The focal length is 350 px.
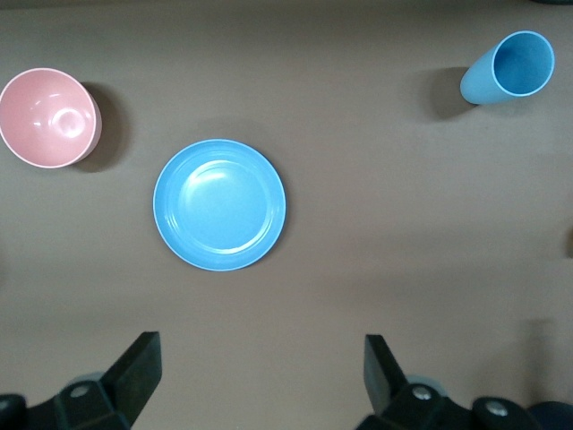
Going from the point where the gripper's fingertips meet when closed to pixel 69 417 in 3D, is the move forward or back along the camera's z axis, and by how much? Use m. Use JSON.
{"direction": "back", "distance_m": 0.069}

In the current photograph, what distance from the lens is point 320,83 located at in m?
0.528

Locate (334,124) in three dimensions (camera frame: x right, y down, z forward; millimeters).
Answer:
(70, -142, 534)

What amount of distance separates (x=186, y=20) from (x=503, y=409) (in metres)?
0.585

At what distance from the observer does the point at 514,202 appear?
0.550 meters

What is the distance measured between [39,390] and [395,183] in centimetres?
67.9

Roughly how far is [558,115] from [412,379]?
0.485m

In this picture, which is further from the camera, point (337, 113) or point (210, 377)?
point (210, 377)

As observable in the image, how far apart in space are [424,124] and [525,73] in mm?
140

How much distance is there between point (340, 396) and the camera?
0.583m

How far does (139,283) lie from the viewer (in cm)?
55.8

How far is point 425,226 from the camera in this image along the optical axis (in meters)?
0.553

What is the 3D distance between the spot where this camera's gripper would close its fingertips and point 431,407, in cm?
8.3

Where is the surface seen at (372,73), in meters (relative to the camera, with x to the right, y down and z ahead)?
(0.127, -0.218, 0.527)

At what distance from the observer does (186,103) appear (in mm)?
529

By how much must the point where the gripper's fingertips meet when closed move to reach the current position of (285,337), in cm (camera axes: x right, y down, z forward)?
(0.5, 14.0, 40.7)

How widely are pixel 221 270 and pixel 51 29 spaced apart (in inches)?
17.47

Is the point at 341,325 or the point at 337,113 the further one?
the point at 341,325

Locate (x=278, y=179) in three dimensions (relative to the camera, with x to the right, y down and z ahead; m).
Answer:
(-0.015, -0.055, 0.519)

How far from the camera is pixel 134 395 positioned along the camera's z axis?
0.124m

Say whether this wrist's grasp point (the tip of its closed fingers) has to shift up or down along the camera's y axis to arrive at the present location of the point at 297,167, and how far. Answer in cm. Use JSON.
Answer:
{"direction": "up", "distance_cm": 13.5}

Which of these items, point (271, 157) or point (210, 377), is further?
point (210, 377)

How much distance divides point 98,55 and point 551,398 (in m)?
0.925

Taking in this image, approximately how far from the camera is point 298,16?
517 millimetres

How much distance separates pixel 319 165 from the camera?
541 millimetres
